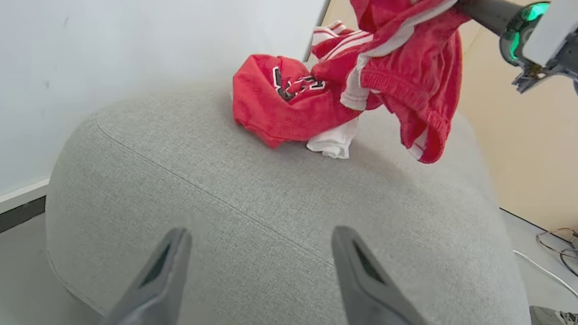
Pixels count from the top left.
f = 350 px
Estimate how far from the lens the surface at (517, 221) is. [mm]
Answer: Along the camera's viewing axis, the surface at (517, 221) is 1481 mm out.
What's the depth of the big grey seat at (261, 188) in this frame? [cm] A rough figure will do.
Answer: The range from the camera to the big grey seat at (261, 188) is 35 cm.
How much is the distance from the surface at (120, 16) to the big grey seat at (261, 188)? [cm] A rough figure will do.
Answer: The actual distance between the surface at (120, 16) and the big grey seat at (261, 188) is close to 49 cm.
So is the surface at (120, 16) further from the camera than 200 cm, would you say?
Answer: no
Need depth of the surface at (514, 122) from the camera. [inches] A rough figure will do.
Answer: Looking through the camera, the surface at (514, 122) is about 56 in away.
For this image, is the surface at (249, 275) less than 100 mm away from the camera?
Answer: no
